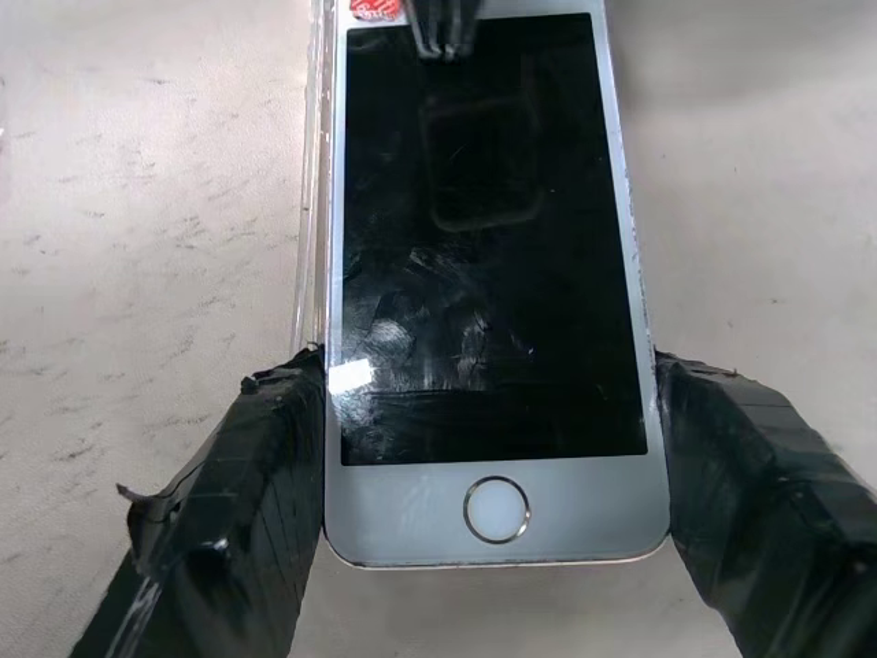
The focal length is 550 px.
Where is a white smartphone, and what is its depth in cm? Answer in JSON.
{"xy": [495, 428], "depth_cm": 8.8}
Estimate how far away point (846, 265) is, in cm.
11.0
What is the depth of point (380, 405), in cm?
9.0
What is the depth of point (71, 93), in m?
0.123
